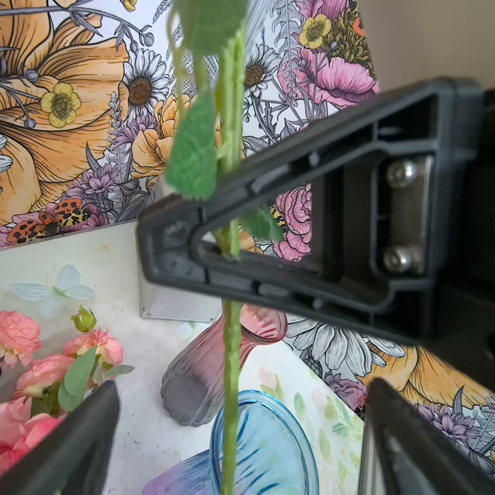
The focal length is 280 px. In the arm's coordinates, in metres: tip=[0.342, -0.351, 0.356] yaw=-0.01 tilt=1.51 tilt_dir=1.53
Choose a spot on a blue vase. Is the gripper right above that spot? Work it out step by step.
Blue vase: at (275, 463)
Where the gripper would land: (247, 396)
Error right in the picture: about 0.125 m
Error up in the picture: about 0.064 m (measured in the arm's xy plane; from this camera angle, the point appears below the landing spot)
Picture right, in the arm's axes = (cos(yaw), sin(yaw)) = (cos(-0.01), sin(-0.01)) = (1.000, -0.010)
Picture up, in the arm's axes = (-sin(yaw), cos(yaw)) = (0.010, 1.000)
Move = error right * picture right + error up * picture up = 0.125 * (1.000, -0.010) + 0.064 * (0.010, 1.000) = (0.126, 0.063) m
Target = tip + move = (0.342, -0.351) + (0.126, 0.063) = (0.468, -0.288) m
Length of the move = sqrt(0.126^2 + 0.063^2) = 0.141 m
Lined up (within 0.02 m)? 0.141 >= 0.02, so no
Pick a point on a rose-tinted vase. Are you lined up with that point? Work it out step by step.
Rose-tinted vase: at (193, 375)
Where the gripper would land: (247, 396)
Error right in the picture: about 0.070 m (measured in the arm's xy plane; from this camera angle, the point appears left of the landing spot)
Error up in the picture: about 0.192 m
Picture right, in the arm's axes = (cos(yaw), sin(yaw)) = (cos(-0.01), sin(-0.01)) = (1.000, -0.010)
Picture up, in the arm's axes = (-sin(yaw), cos(yaw)) = (0.010, 1.000)
Move = error right * picture right + error up * picture up = 0.070 * (1.000, -0.010) + 0.192 * (0.010, 1.000) = (0.072, 0.191) m
Target = tip + move = (0.342, -0.351) + (0.072, 0.191) = (0.414, -0.160) m
Length of the move = sqrt(0.072^2 + 0.191^2) = 0.204 m
Lined up (within 0.02 m)? 0.204 >= 0.02, so no
